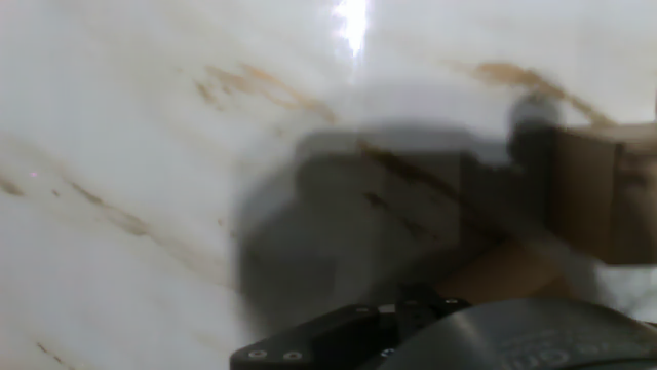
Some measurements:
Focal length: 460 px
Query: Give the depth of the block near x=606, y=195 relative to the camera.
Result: Roughly 18.9 cm.
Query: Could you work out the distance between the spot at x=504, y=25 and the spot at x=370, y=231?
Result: Roughly 12.2 cm.
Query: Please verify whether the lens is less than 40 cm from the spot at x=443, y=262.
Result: Yes.
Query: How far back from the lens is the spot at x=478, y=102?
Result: Roughly 23.5 cm.
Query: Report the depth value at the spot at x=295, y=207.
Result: Roughly 23.8 cm.
